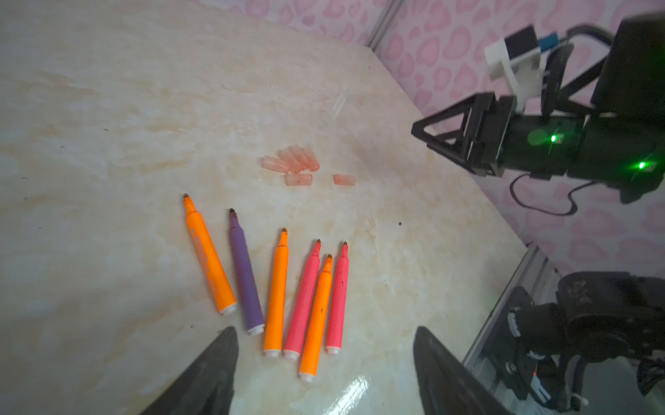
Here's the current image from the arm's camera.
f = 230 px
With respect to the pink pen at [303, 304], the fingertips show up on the right side of the frame.
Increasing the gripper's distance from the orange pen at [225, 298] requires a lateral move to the right.
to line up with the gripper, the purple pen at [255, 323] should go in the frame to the right.
